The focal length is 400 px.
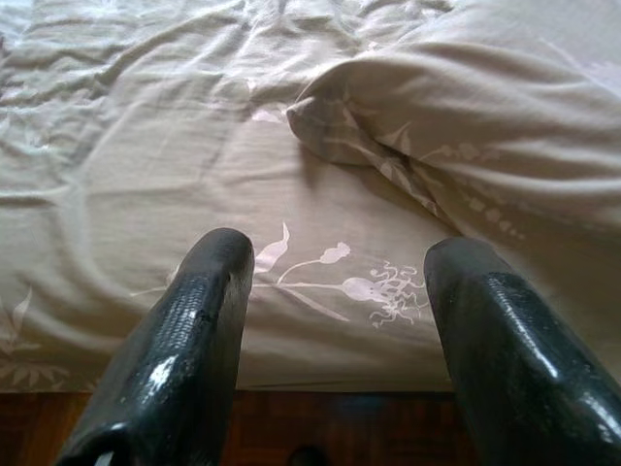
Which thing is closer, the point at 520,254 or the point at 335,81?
the point at 520,254

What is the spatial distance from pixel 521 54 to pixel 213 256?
1.109 ft

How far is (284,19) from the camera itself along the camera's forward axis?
0.498 meters

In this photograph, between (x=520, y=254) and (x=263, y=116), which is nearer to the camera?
(x=520, y=254)

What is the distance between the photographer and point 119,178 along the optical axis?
15.85 inches

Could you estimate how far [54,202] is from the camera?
1.284 feet

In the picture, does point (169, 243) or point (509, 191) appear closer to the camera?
point (509, 191)

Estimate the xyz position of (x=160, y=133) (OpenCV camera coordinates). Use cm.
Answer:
(-15.9, -10.6, 42.5)

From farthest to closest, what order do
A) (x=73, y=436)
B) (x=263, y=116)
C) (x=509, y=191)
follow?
(x=263, y=116) → (x=509, y=191) → (x=73, y=436)

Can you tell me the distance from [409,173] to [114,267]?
29.0 centimetres

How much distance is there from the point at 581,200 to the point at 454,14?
208mm

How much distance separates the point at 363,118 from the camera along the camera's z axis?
37.9 centimetres

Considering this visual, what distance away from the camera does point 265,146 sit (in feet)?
1.366

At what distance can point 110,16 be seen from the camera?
50.7 centimetres

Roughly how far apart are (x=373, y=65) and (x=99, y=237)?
0.982ft

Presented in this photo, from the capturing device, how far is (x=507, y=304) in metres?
0.065

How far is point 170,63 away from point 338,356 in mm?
385

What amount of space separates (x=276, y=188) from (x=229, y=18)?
0.262m

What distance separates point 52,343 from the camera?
36.4 centimetres

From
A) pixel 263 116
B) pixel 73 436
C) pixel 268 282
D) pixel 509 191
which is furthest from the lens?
pixel 263 116

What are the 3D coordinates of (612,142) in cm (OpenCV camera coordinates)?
(21.8, -6.3, 27.6)

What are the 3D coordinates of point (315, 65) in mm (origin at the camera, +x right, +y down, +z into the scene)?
(9, -195, 462)

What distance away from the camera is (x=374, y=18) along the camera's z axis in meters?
0.501
